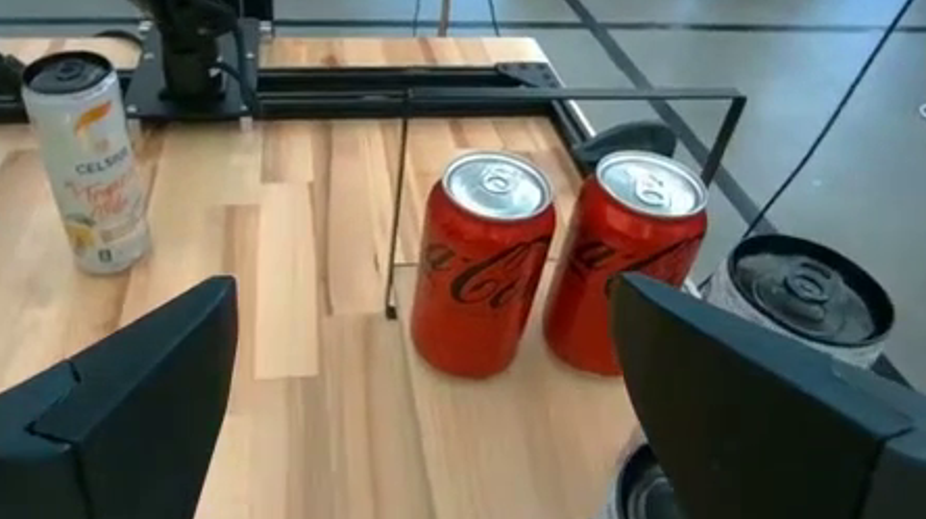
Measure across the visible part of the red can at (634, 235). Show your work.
Actual size ~ 12.6 cm
Edge pixels: (590, 370), (661, 156)
Size in pixels = sqrt((661 - 590)**2 + (370 - 156)**2) = 225 px
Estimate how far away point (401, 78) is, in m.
0.724
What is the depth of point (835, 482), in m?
0.062
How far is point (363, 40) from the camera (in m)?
0.825
